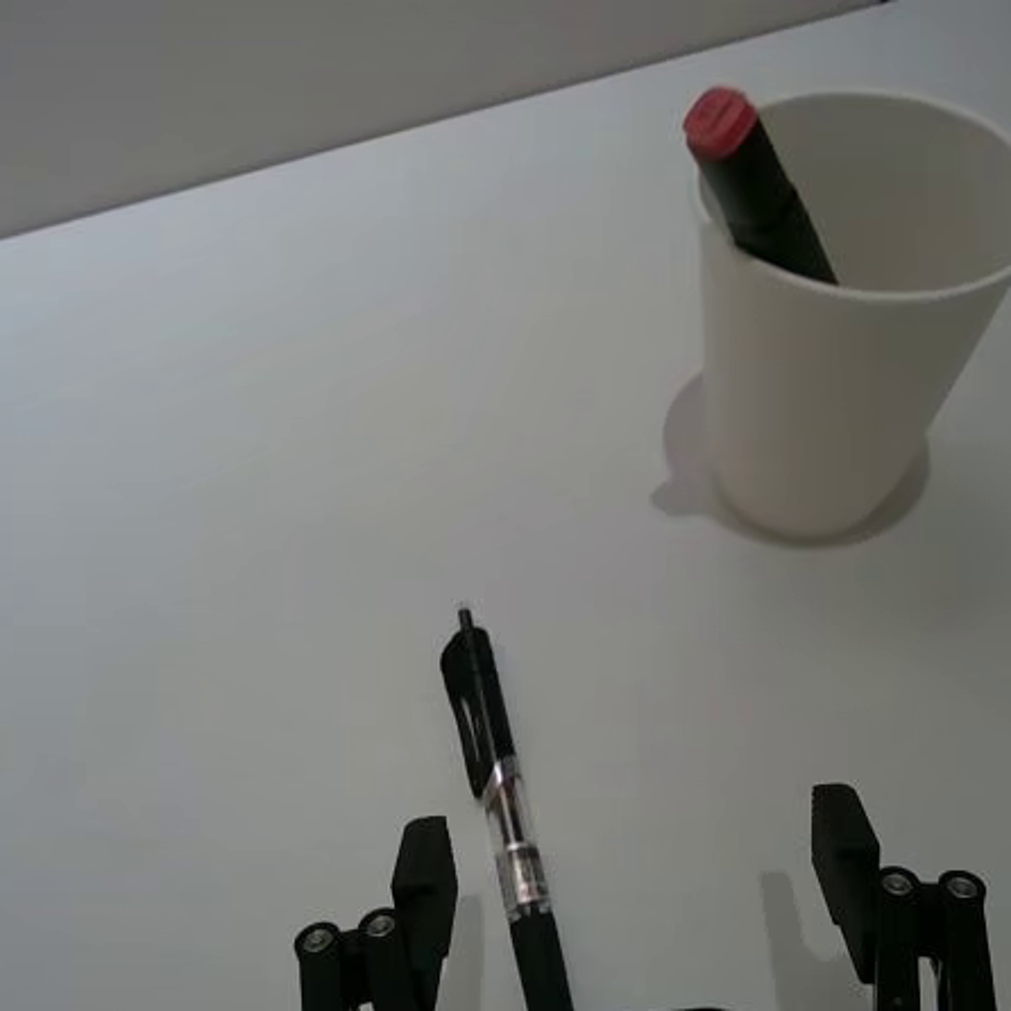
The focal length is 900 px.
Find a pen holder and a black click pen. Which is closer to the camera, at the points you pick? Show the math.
Pen holder: pixel (857, 341), depth: about 23.7 cm
Black click pen: pixel (490, 783), depth: about 28.7 cm
Comparison: 23.7 < 28.7
Answer: pen holder
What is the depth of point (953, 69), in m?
0.500
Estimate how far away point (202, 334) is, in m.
0.378
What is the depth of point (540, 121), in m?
0.452
